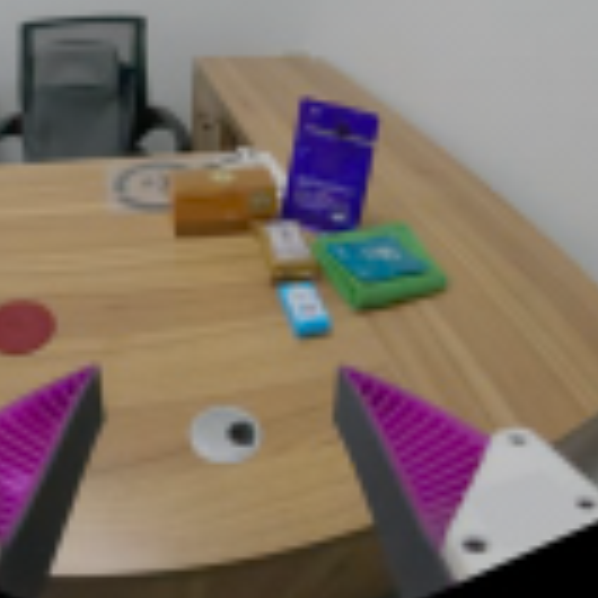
### distance camera the purple box @ (335, 160)
701 mm

### I need to know: is the long wooden table @ (98, 352) nearer the camera than the orange-brown box @ (217, 200) is? (Y/N)
Y

### I'd like the distance from the camera to the spot at (465, 403).
531 mm

### Which has the larger distance to the camera, the spot at (578, 115) or the blue packet @ (307, 313)?
the spot at (578, 115)

### What distance is the spot at (437, 386) from the camera at?
548 mm

### Could you estimate how far the spot at (380, 14) is from the camera?
1248 mm

### Now find how far the orange-brown box @ (217, 200) is from the blue packet @ (307, 313).
220 mm

